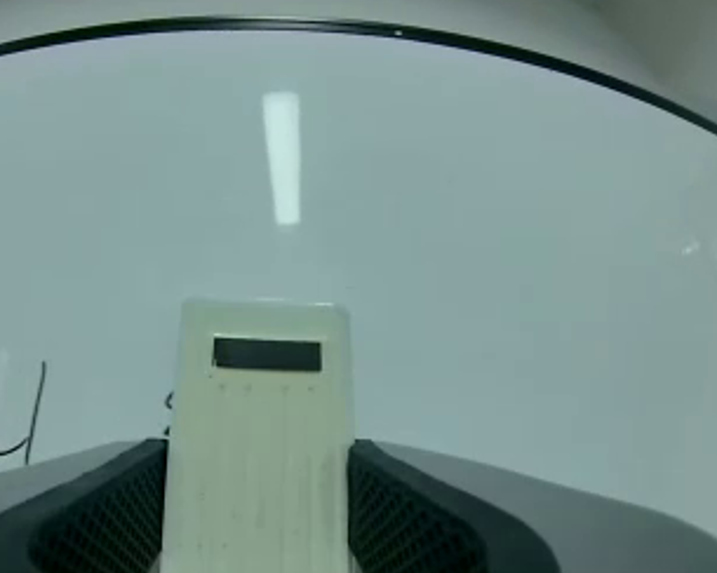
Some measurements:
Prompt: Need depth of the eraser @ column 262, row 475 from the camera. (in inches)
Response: 3.5in

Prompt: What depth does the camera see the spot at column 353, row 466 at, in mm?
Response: 93mm

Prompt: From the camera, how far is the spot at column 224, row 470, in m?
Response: 0.085m

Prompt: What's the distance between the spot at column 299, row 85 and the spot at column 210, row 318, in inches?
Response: 6.4in

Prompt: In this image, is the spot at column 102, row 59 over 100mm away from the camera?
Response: Yep

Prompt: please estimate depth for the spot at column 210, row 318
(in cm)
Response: 9.3cm

